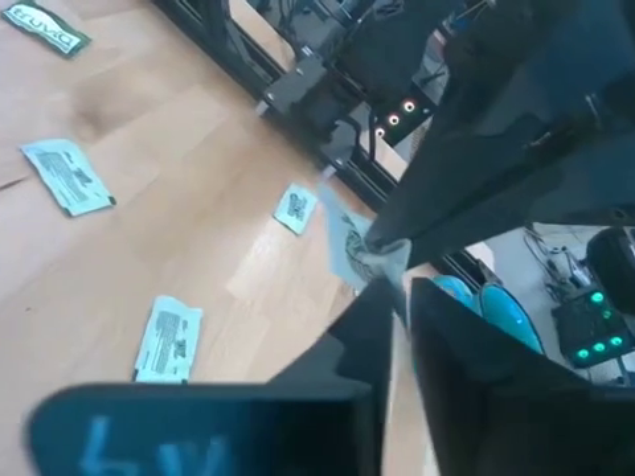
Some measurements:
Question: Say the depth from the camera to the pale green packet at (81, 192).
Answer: About 29.0 centimeters

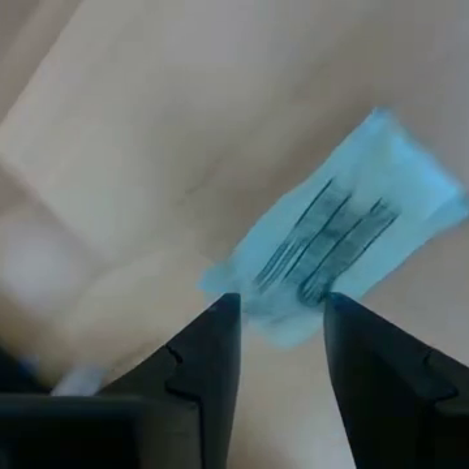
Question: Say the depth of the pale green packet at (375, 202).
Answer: About 9.5 centimeters

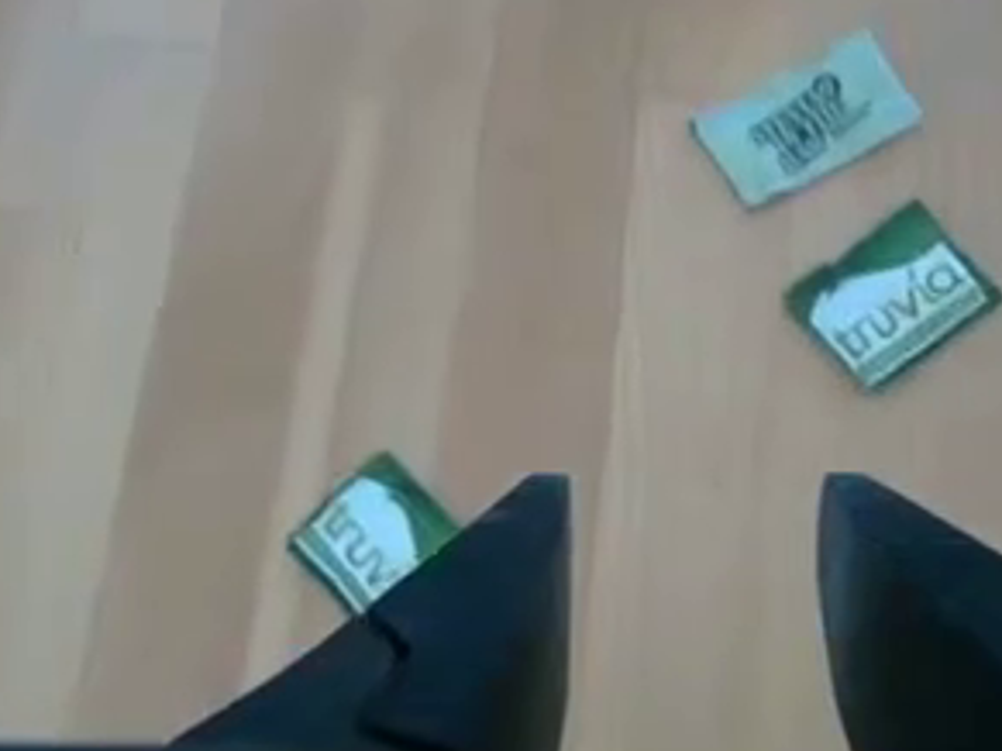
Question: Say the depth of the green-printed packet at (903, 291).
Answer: About 31.7 centimeters

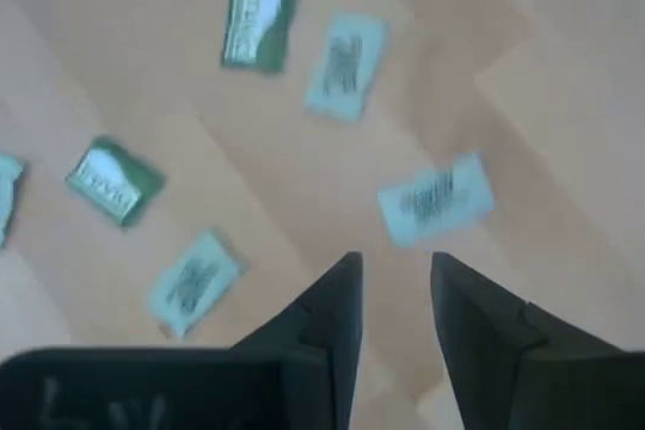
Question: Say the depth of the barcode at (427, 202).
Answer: About 21.7 centimeters

